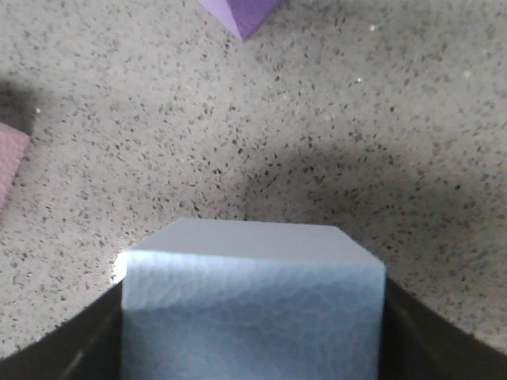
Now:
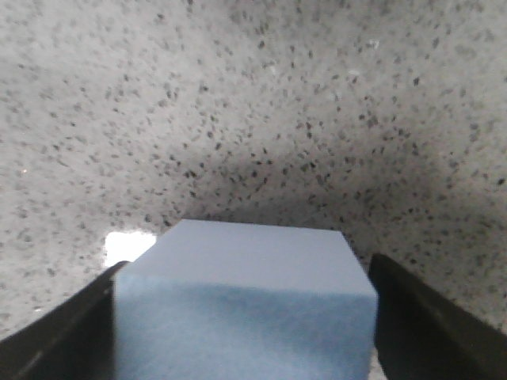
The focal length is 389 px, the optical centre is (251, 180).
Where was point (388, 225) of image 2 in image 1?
[369, 218]
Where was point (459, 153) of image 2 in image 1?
[424, 164]
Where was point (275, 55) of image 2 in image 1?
[287, 86]
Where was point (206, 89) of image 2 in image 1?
[234, 109]
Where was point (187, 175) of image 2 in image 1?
[214, 172]
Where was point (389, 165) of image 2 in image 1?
[370, 171]
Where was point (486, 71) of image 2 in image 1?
[444, 104]
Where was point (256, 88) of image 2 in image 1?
[271, 109]
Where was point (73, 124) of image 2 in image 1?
[132, 130]
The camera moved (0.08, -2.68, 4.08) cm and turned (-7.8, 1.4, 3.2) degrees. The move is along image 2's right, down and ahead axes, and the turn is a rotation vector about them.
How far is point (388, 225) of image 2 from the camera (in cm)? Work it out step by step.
Match in image 1: (369, 218)
Lens distortion: small
Corrected for the turn = (369, 218) rotated by (7.8, -1.4, -3.2) degrees = (359, 159)
Shift in y = 159 - 225 = -66 px
Pixels from centre = 159 - 180 = -21 px
Depth = (focal length × move down - pixels from centre × move ahead) / shift = (389 × (-2.68) - (-21) × 4.08) / (-66) = (-1042.52 - (-85.68)) / (-66) = -956.84 / (-66) = 14.5 cm
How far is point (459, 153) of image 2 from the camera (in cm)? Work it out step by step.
Match in image 1: (424, 164)
Lens distortion: small
Corrected for the turn = (424, 164) rotated by (7.8, -1.4, -3.2) degrees = (413, 101)
Shift in y = 101 - 153 = -52 px
Pixels from centre = 101 - 180 = -79 px
Depth = (focal length × move down - pixels from centre × move ahead) / shift = (389 × (-2.68) - (-79) × 4.08) / (-52) = (-1042.52 - (-322.32)) / (-52) = -720.2 / (-52) = 13.9 cm
